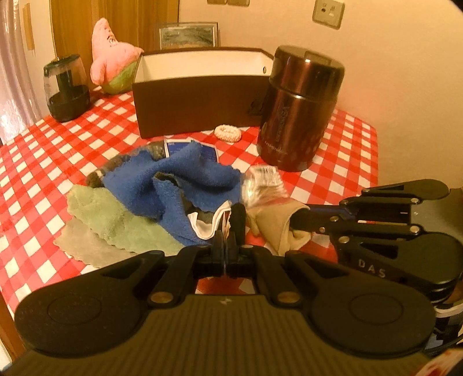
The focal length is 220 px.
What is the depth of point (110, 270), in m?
0.070
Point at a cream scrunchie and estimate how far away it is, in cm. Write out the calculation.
Location: (227, 134)
Edges: (215, 128), (240, 138)
Size in pixels = √((240 - 215)² + (138 - 128)²) = 27 px
True size ≈ 5.3 cm
Depth = focal length · true size / size in pixels = 220 · 5.3 / 27 = 43.2 cm
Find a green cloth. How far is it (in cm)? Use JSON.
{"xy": [116, 220], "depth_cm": 24.1}
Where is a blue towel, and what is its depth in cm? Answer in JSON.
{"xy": [179, 179], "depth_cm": 24.2}
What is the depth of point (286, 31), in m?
0.522
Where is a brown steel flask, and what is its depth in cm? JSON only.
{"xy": [298, 110], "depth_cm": 28.1}
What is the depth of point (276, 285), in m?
0.066
